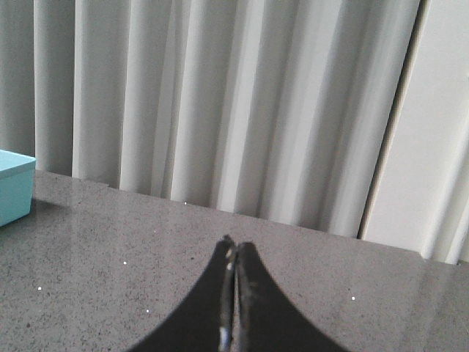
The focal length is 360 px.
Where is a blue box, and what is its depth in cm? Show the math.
Position in the image: (17, 166)
Edges: (17, 154), (17, 218)
Apparent size = 218 - 154 = 64 px
True size: about 11.1 cm
Distance = focal length * true size / apparent size = 360 * 11.1 / 64 = 62.4 cm
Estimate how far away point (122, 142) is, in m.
0.799
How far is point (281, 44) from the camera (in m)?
0.693
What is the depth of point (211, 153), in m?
0.779
